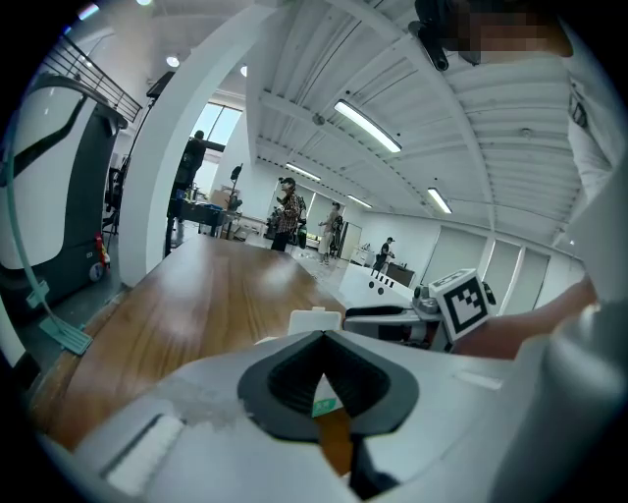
Checking: how far is the surface at x=191, y=249 from my camera right now? I need it in m. Reply in plain English.
=> Somewhere near 0.50m.
Measure the surface at x=216, y=147 to the surface at x=303, y=126, straight line. I need it in m. Reply in plain English.
=> My estimate is 4.29m.
The surface at x=216, y=147 and the surface at x=436, y=322: which one is nearer to the camera? Reply in plain English.
=> The surface at x=436, y=322, it seems.
